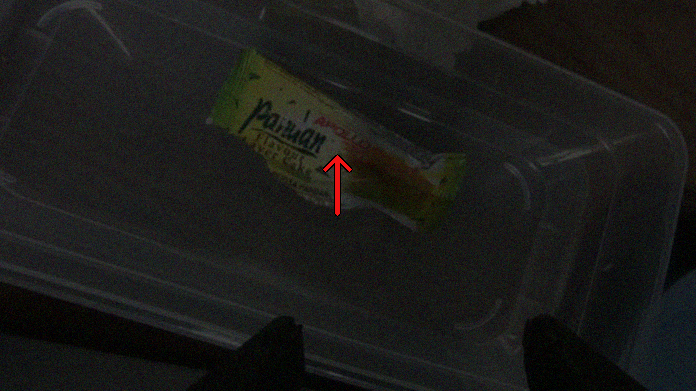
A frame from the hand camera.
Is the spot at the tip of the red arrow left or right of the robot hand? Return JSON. {"estimate": "left"}
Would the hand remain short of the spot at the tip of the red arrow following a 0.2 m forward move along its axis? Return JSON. {"estimate": false}
